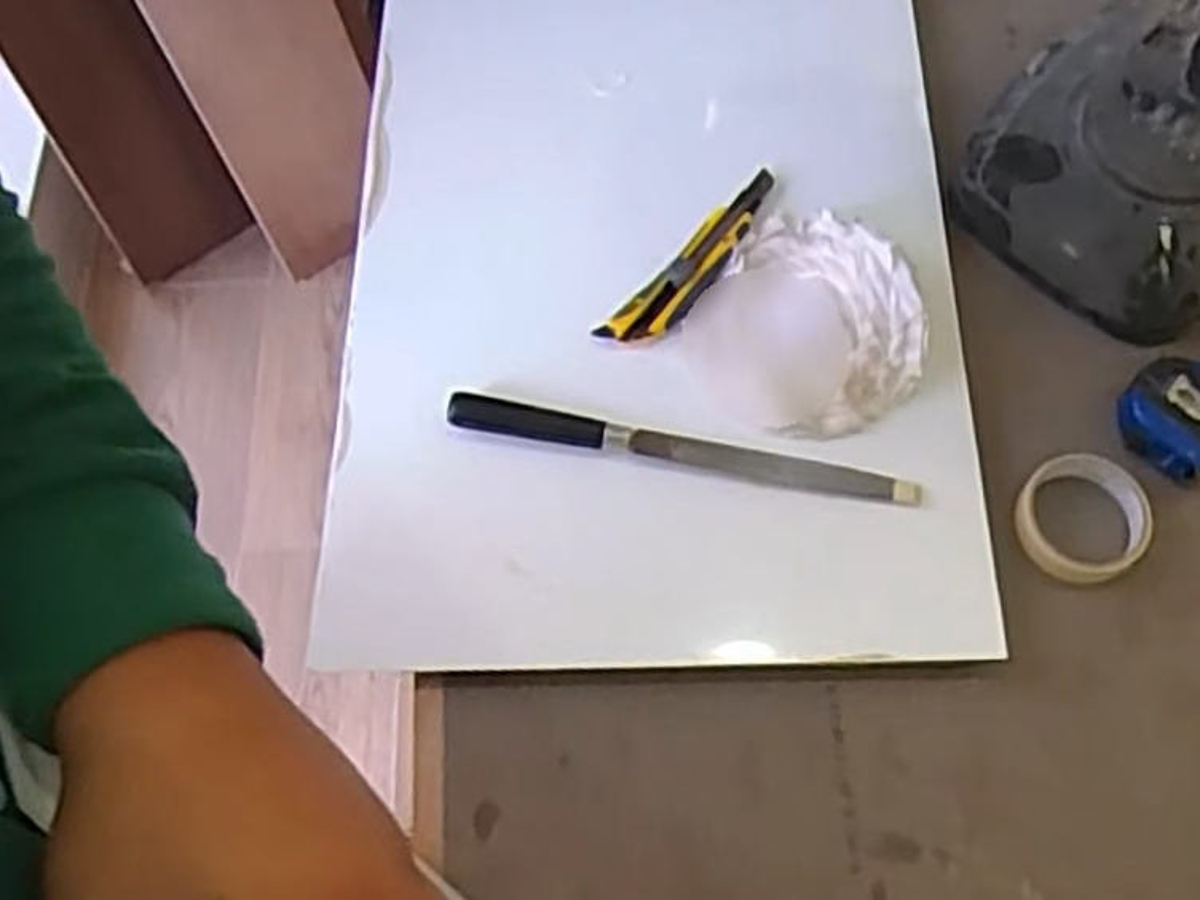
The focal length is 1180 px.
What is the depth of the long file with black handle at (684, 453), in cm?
83.0
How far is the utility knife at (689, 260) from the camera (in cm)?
90.0
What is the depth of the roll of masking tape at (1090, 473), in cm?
83.4
